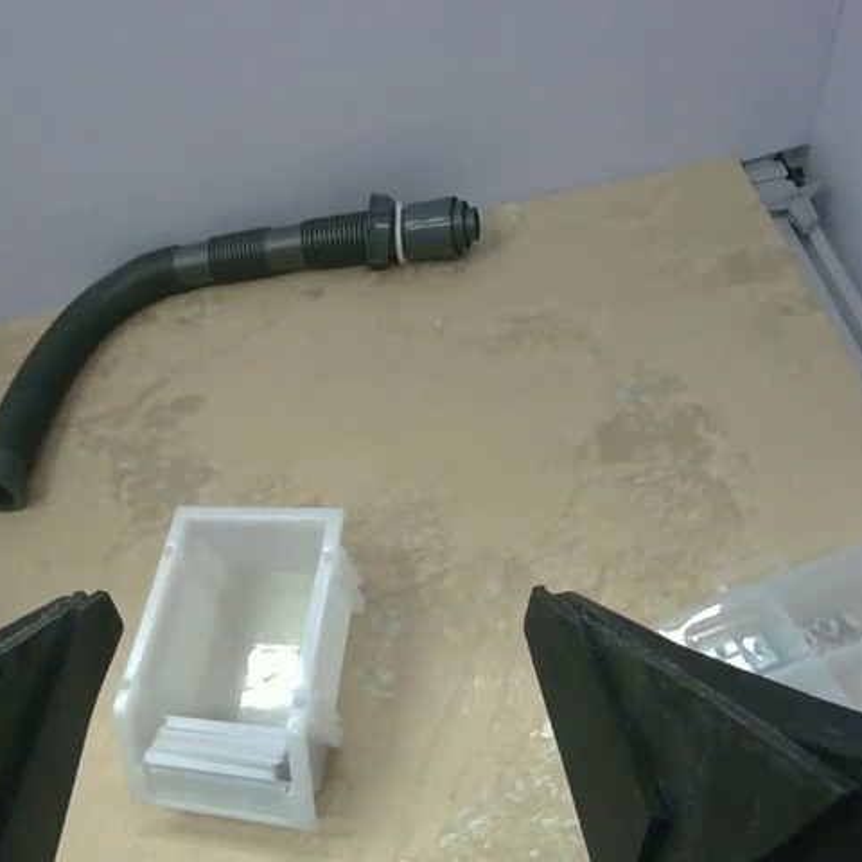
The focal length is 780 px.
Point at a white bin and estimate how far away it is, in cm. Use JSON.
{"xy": [232, 638], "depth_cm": 55.1}
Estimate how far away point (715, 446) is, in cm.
53.9
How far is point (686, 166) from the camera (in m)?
0.721
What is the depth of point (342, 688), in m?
0.507
